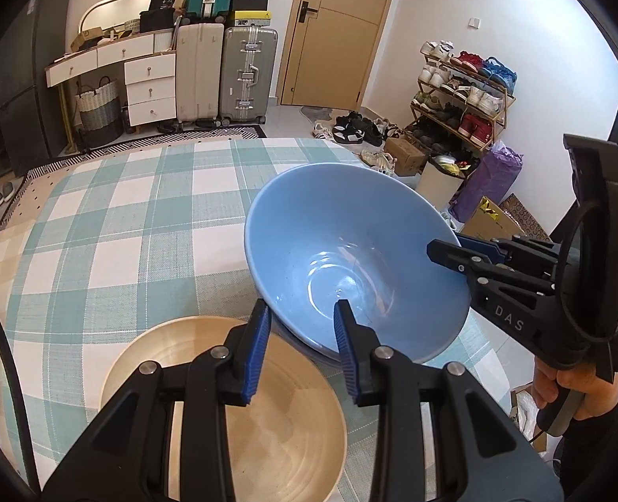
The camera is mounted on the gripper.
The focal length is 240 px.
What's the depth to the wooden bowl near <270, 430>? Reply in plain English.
Looks like 19.1 centimeters.
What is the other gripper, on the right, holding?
The gripper on the right is holding the rim of a blue bowl.
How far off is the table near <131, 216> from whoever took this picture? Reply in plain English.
Somewhere near 32.0 centimeters.
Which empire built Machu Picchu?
The Inca Empire built Machu Picchu.
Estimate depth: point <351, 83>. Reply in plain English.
Point <351, 83> sits about 234.2 centimeters away.
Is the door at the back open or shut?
The door at the back is shut.
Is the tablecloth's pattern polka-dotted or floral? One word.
Checked.
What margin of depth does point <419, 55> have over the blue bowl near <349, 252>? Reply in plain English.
141.4 centimeters behind.
